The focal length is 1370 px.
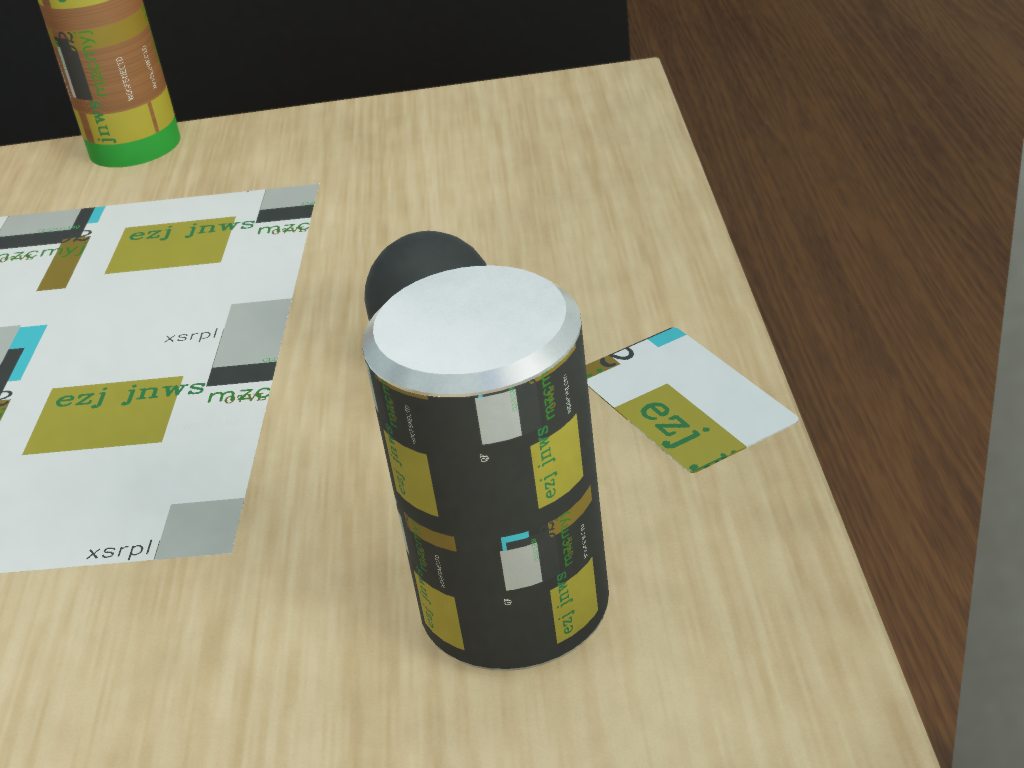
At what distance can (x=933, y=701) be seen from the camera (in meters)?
1.355

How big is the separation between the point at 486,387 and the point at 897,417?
4.649ft

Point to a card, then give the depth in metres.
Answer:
[686,399], 0.564 metres

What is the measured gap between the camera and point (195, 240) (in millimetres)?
724

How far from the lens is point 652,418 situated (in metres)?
0.556

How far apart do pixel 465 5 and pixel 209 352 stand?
53.5 cm

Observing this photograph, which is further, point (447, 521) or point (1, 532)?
point (1, 532)

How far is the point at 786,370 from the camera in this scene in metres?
1.819

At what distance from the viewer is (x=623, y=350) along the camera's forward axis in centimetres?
59.7

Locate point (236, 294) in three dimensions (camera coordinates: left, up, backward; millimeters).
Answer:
(135, 44, -674)

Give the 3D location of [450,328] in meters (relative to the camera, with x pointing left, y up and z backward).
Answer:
(0.018, 0.016, -0.405)

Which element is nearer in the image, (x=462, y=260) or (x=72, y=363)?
(x=462, y=260)

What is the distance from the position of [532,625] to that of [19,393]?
304 millimetres

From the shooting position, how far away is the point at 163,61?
3.566 feet

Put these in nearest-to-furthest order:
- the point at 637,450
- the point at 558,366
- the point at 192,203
the point at 558,366 → the point at 637,450 → the point at 192,203

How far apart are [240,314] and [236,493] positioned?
13.6cm

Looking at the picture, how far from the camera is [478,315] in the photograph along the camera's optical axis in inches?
16.11

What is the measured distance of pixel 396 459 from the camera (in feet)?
1.364
